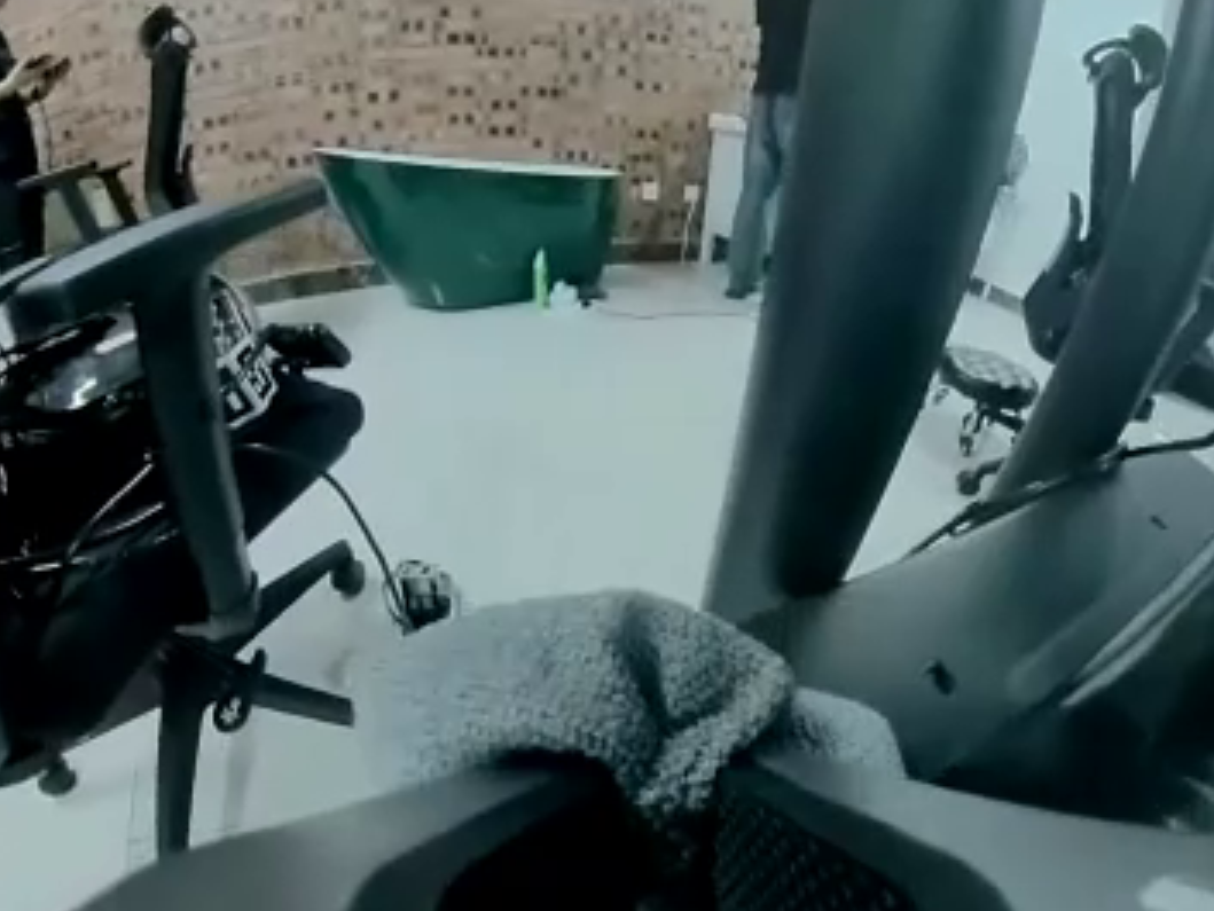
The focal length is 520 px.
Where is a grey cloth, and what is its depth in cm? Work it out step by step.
Location: (600, 672)
Edge pixels: (616, 786), (645, 593)
Apparent span = sqrt((645 - 616)^2 + (786 - 593)^2) = 195 px
True span: about 4.0 cm
Depth = focal length * true span / apparent span = 520 * 4.0 / 195 = 10.7 cm
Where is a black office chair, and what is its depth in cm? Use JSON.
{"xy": [194, 448], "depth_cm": 30.4}
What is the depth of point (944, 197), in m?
0.098
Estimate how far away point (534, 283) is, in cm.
206.9
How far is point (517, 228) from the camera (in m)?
1.899
